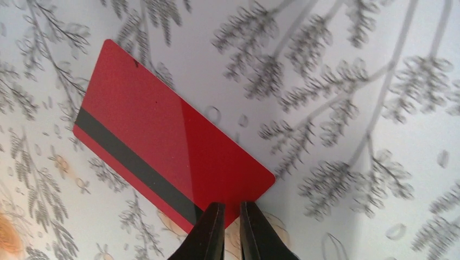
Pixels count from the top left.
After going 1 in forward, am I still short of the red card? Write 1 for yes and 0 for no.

0

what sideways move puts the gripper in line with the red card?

Left 1.2 in

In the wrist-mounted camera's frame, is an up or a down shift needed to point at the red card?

Up

